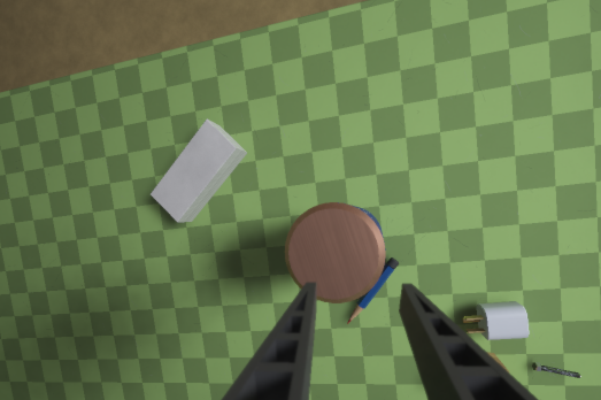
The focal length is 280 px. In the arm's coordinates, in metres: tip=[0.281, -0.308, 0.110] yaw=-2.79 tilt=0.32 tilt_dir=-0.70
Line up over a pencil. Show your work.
Pencil: pixel (369, 297)
Going straight down, the gripper lands at: (366, 262)
Error right in the picture ≈ 0.000 m
Error up in the picture ≈ -0.056 m
Picture right, in the arm's axes = (cos(yaw), sin(yaw)) = (cos(-2.79), sin(-2.79)) = (-0.939, -0.344)
Picture up, in the arm's axes = (-sin(yaw), cos(yaw)) = (0.344, -0.939)
Move = error right · picture right + error up · picture up = 0.000 · (-0.939, -0.344) + (-0.056) · (0.344, -0.939) = (-0.019, 0.053) m
Goal = tip + move = (0.281, -0.308) + (-0.019, 0.053) = (0.262, -0.255) m
Length of the move = √((-0.019)² + 0.053²) = 0.056 m
Lined up before the move (within 0.02 m)? 0.056 ≥ 0.02, so no
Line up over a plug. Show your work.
Plug: pixel (500, 321)
Going straight down, the gripper lands at: (366, 262)
Error right in the picture ≈ 0.118 m
Error up in the picture ≈ -0.066 m
Picture right, in the arm's axes = (cos(yaw), sin(yaw)) = (cos(-2.79), sin(-2.79)) = (-0.939, -0.344)
Picture up, in the arm's axes = (-sin(yaw), cos(yaw)) = (0.344, -0.939)
Move = error right · picture right + error up · picture up = 0.118 · (-0.939, -0.344) + (-0.066) · (0.344, -0.939) = (-0.134, 0.021) m
Goal = tip + move = (0.281, -0.308) + (-0.134, 0.021) = (0.147, -0.287) m
Length of the move = √((-0.134)² + 0.021²) = 0.136 m
Lined up before the move (within 0.02 m)? 0.136 ≥ 0.02, so no
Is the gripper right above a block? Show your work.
Block: pixel (198, 172)
Going straight down, the gripper lands at: (366, 262)
Error right in the picture ≈ -0.181 m
Error up in the picture ≈ 0.070 m
Picture right, in the arm's axes = (cos(yaw), sin(yaw)) = (cos(-2.79), sin(-2.79)) = (-0.939, -0.344)
Picture up, in the arm's axes = (-sin(yaw), cos(yaw)) = (0.344, -0.939)
Move = error right · picture right + error up · picture up = -0.181 · (-0.939, -0.344) + 0.070 · (0.344, -0.939) = (0.194, -0.003) m
Goal = tip + move = (0.281, -0.308) + (0.194, -0.003) = (0.475, -0.311) m
Length of the move = √(0.194² + (-0.003)²) = 0.194 m
Lined up (within 0.02 m)? 0.194 ≥ 0.02, so no
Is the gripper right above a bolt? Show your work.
Bolt: pixel (554, 370)
Going straight down, the gripper lands at: (366, 262)
Error right in the picture ≈ 0.177 m
Error up in the picture ≈ -0.118 m
Picture right, in the arm's axes = (cos(yaw), sin(yaw)) = (cos(-2.79), sin(-2.79)) = (-0.939, -0.344)
Picture up, in the arm's axes = (-sin(yaw), cos(yaw)) = (0.344, -0.939)
Move = error right · picture right + error up · picture up = 0.177 · (-0.939, -0.344) + (-0.118) · (0.344, -0.939) = (-0.207, 0.050) m
Goal = tip + move = (0.281, -0.308) + (-0.207, 0.050) = (0.074, -0.258) m
Length of the move = √((-0.207)² + 0.050²) = 0.213 m
Lined up (within 0.02 m)? 0.213 ≥ 0.02, so no
